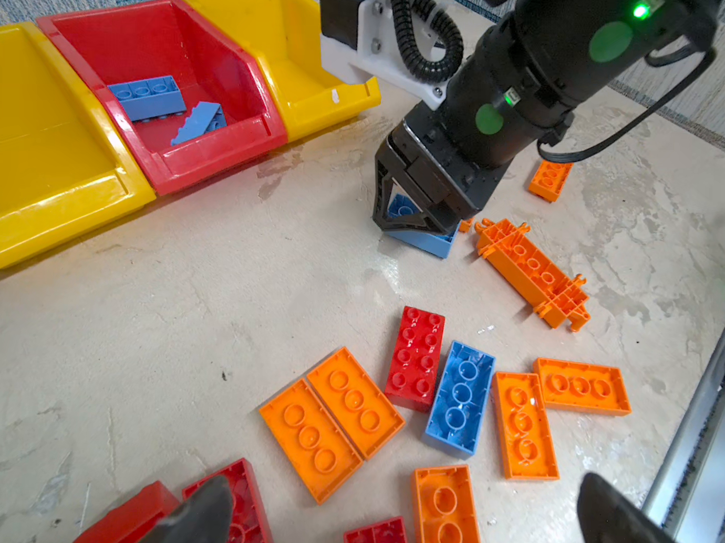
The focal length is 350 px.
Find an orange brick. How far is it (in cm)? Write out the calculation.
Pixel: (323, 456)
Edge pixels: (279, 395), (341, 483)
Apparent size = √((341 - 279)² + (483 - 395)²) = 108 px
Physical size ≈ 6.4 cm
Depth = focal length × physical size / apparent size = 350 × 6.4 / 108 = 20.7 cm
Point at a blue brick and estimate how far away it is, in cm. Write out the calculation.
Pixel: (463, 391)
Edge pixels: (446, 452), (476, 350)
Apparent size = √((476 - 446)² + (452 - 350)²) = 106 px
Physical size ≈ 6.9 cm
Depth = focal length × physical size / apparent size = 350 × 6.9 / 106 = 22.8 cm
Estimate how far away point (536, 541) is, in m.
0.210
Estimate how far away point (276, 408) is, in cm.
22.2
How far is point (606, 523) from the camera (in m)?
0.086
